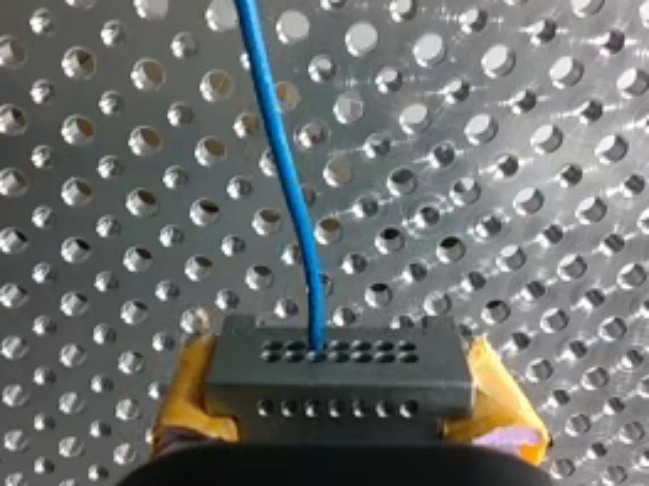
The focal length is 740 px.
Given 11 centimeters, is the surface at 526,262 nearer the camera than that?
No
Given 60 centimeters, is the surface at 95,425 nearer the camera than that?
Yes
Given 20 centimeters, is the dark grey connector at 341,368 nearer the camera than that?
Yes
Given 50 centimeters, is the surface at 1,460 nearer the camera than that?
Yes
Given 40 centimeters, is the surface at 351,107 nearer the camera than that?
Yes
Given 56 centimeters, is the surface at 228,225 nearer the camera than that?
Yes
